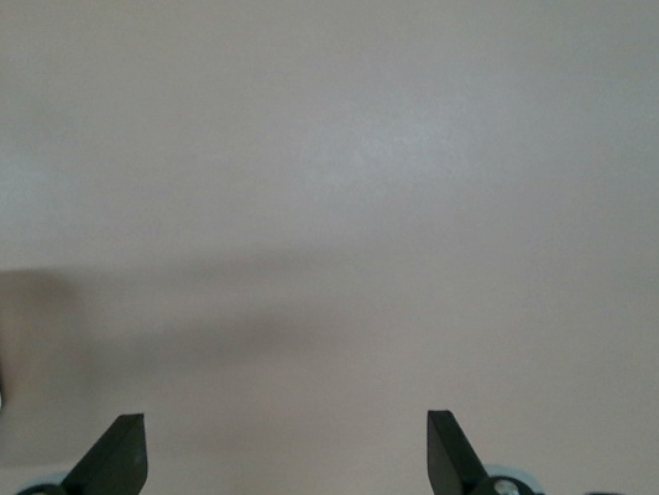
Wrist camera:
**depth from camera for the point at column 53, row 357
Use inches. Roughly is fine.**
Somewhere near 24 inches.

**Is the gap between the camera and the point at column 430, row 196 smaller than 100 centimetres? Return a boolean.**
True

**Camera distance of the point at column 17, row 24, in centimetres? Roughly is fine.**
55 centimetres from the camera.

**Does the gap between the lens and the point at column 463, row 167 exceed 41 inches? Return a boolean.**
False

